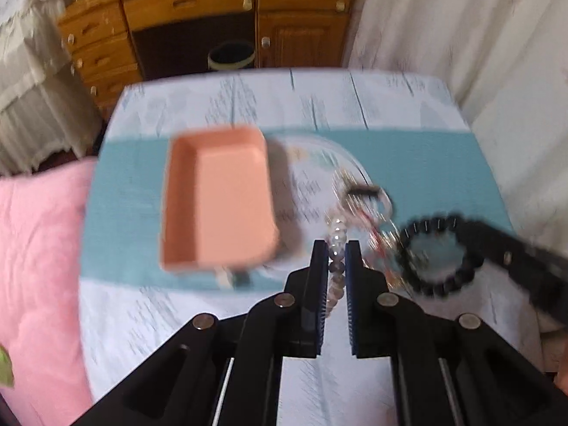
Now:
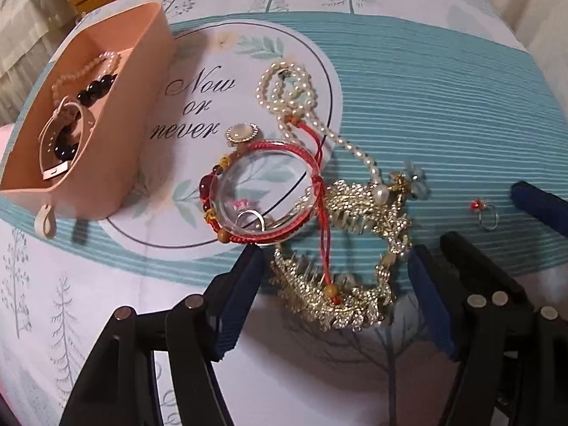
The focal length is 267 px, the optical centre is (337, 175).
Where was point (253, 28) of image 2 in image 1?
[313, 145]
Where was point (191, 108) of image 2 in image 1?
[299, 202]
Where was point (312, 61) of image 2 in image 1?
[354, 168]
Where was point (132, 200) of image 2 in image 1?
[281, 257]
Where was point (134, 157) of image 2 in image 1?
[277, 233]
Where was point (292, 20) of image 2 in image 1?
[334, 136]
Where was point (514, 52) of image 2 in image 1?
[462, 134]
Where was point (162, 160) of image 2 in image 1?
[293, 233]
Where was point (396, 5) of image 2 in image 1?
[390, 114]
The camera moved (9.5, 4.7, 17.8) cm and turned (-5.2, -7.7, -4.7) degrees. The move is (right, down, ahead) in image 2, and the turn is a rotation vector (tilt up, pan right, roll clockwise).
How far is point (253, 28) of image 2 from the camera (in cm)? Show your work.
Match in image 1: (313, 145)
Lens distortion: too large to triangulate
Depth ≈ 19.9 cm
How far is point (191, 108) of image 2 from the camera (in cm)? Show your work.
Match in image 1: (299, 202)
Lens distortion: too large to triangulate
Depth ≈ 15.9 cm
